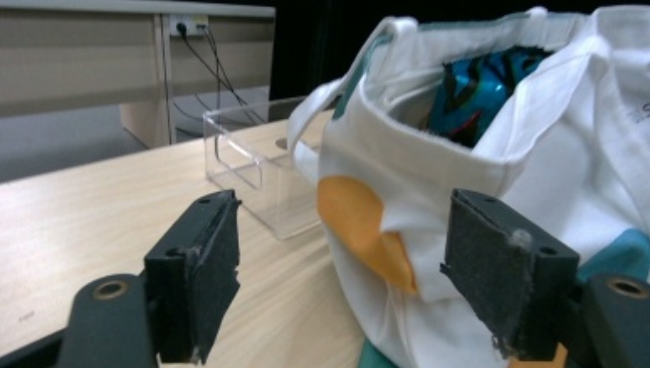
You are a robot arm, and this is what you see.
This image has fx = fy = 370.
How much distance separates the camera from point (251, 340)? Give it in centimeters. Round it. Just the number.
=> 25
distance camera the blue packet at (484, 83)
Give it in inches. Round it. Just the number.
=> 9
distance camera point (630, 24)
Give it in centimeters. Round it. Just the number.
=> 24
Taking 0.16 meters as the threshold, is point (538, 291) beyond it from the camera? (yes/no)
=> No
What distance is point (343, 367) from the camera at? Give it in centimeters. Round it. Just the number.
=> 25
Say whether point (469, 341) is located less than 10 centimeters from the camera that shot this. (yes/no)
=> No
